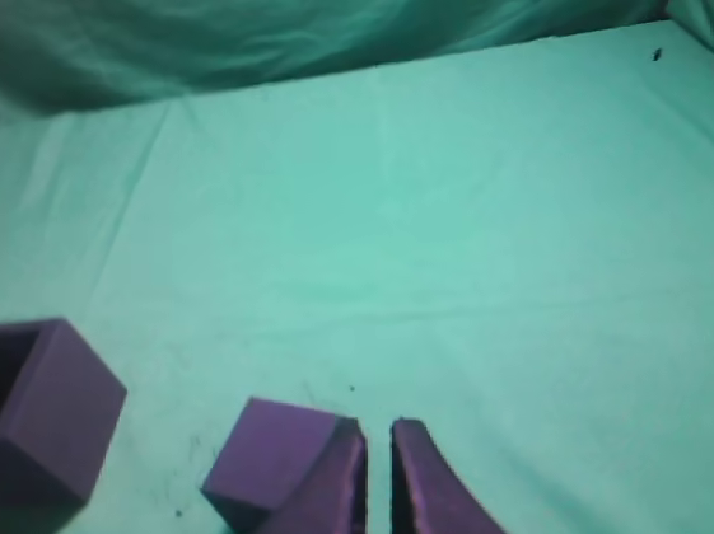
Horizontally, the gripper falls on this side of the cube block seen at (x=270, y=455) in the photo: right
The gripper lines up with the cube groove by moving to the left.
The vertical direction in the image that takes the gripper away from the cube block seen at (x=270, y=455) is up.
